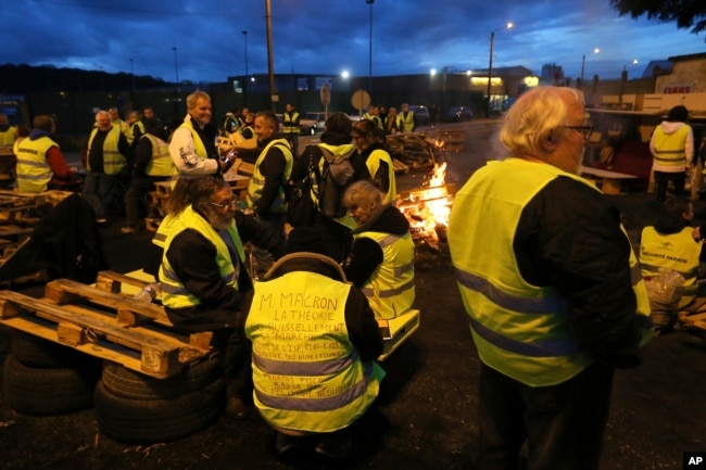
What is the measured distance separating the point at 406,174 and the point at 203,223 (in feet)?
43.6

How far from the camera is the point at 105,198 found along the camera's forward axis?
9797 millimetres

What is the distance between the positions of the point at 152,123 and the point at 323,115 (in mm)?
20650

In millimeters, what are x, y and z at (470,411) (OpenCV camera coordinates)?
(877, 1317, 3863)

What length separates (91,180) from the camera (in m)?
9.76

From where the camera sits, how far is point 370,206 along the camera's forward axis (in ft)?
13.3

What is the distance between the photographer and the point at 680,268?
4.88m

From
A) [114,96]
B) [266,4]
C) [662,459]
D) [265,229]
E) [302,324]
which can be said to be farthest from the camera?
[114,96]

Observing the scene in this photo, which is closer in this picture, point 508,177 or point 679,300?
point 508,177

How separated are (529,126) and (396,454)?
2.33m

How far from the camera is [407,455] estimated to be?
3.38m

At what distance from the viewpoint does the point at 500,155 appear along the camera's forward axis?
18.4 metres

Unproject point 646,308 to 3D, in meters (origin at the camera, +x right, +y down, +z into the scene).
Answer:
(1.13, 0.28, 2.00)

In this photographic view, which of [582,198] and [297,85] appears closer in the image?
[582,198]

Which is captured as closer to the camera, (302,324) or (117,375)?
(302,324)

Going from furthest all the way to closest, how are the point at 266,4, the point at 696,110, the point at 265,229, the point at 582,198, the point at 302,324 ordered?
the point at 266,4, the point at 696,110, the point at 265,229, the point at 302,324, the point at 582,198

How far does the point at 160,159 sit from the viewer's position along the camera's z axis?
355 inches

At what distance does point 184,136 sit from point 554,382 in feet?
14.9

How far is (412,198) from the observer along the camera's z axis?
835cm

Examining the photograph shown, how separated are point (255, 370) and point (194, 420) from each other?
896mm

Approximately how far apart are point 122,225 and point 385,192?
5.92m

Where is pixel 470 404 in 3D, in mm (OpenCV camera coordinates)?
(900, 1295, 3967)

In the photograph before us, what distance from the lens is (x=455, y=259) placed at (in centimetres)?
236
